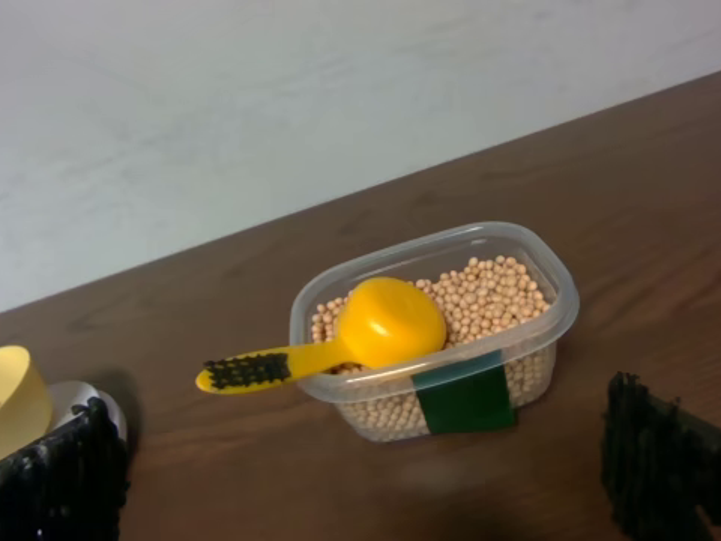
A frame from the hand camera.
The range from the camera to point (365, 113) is 570 mm.
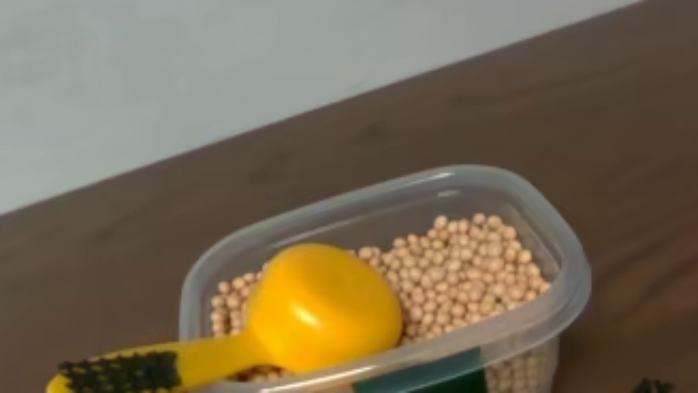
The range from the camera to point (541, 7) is 624 mm.
